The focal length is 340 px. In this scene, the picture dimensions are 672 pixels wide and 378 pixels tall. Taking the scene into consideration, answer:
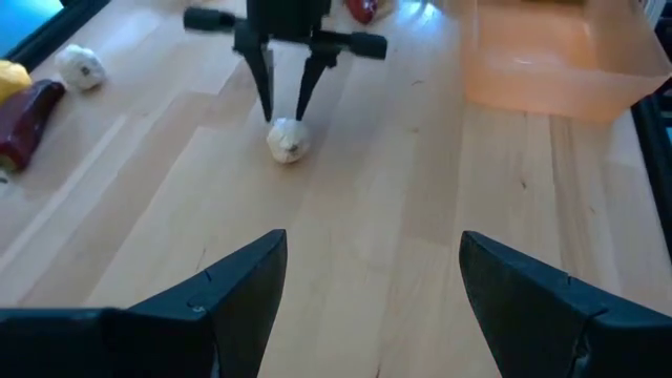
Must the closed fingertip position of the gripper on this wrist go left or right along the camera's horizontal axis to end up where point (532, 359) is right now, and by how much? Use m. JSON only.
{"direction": "right", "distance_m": 0.032}

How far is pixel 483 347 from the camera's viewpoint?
0.838 feet

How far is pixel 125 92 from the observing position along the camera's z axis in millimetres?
397

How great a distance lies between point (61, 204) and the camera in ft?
1.04

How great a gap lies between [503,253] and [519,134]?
1.076 feet

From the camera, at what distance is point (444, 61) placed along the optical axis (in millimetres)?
432

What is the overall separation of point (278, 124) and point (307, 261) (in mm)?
134

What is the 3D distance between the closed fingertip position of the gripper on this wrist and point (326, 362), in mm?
176

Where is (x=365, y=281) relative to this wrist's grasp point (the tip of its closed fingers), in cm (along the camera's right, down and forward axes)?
(1.2, 5.5, 17.1)

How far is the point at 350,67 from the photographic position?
1.391ft

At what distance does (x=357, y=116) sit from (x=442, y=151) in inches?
3.96

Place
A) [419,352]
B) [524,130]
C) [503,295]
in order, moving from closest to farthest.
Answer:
1. [503,295]
2. [419,352]
3. [524,130]

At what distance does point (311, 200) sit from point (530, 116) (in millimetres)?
268

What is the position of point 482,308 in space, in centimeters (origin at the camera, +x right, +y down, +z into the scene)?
(4.0, 3.2, 9.4)

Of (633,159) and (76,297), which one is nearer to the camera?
(76,297)

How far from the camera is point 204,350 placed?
2.59 inches

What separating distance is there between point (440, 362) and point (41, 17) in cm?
64.5

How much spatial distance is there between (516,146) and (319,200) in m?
0.22

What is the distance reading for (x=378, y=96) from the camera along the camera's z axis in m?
0.40

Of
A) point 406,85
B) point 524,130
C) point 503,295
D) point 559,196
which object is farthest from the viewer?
point 406,85

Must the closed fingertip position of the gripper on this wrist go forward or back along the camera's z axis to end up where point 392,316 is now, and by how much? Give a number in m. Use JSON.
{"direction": "forward", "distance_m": 0.157}

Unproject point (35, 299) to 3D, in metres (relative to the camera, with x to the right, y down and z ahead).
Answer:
(-0.244, 0.086, 0.270)

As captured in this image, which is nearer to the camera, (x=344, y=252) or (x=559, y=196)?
(x=344, y=252)

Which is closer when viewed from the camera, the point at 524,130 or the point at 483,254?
the point at 483,254

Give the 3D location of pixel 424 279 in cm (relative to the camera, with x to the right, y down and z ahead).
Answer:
(7.1, 7.3, 28.3)

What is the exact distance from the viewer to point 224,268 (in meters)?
0.08

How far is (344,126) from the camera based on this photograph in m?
0.37
